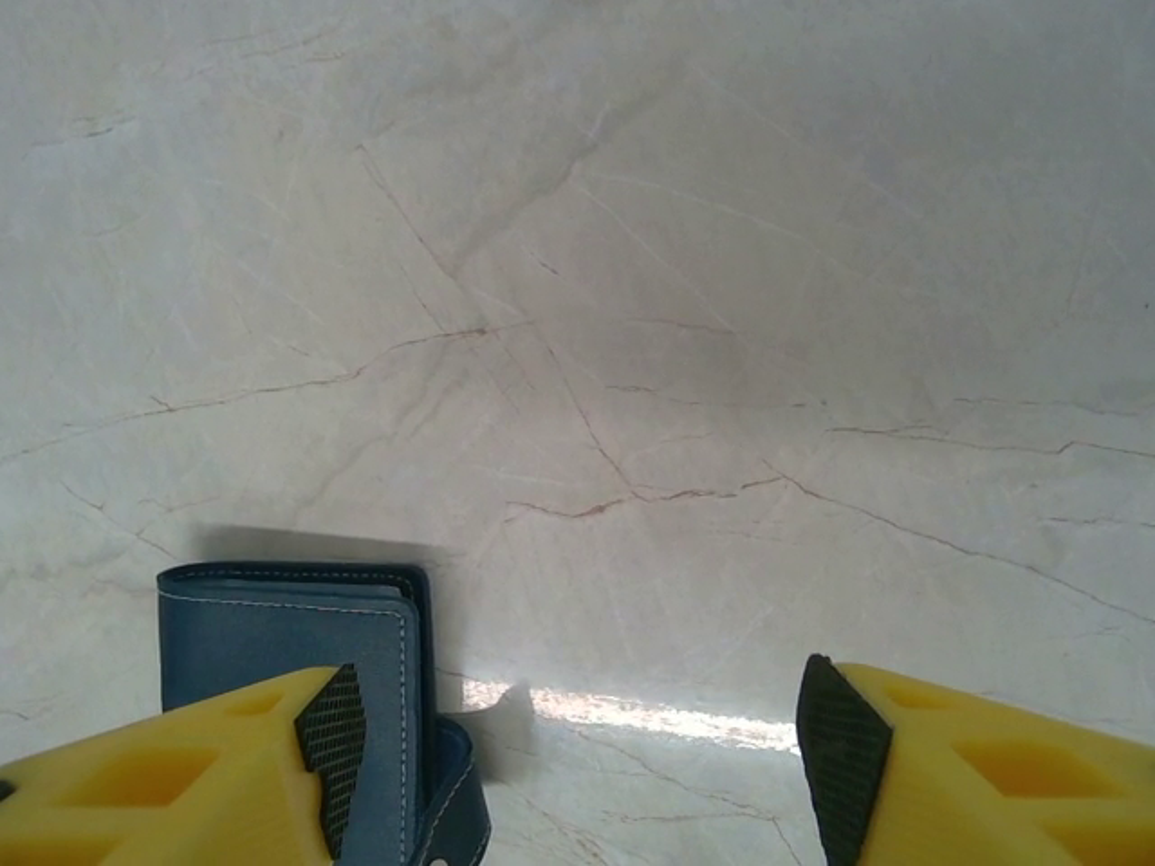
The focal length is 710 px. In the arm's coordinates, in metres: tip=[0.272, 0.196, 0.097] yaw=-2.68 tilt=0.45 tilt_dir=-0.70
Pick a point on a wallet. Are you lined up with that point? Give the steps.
Wallet: at (271, 623)
Spot straight below the gripper: (644, 558)
Offset right in the picture: about -0.095 m
Offset up in the picture: about -0.016 m
Picture right, in the arm's axes = (cos(yaw), sin(yaw)) = (cos(-2.68), sin(-2.68)) = (-0.895, -0.445)
Picture up, in the arm's axes = (-sin(yaw), cos(yaw)) = (0.445, -0.895)
Move = offset right * picture right + offset up * picture up = -0.095 * (-0.895, -0.445) + (-0.016) * (0.445, -0.895) = (0.078, 0.057) m
Target = tip + move = (0.272, 0.196) + (0.078, 0.057) = (0.350, 0.253) m
Distance to move = sqrt(0.078^2 + 0.057^2) = 0.097 m
Lined up (within 0.02 m)? 0.097 >= 0.02, so no
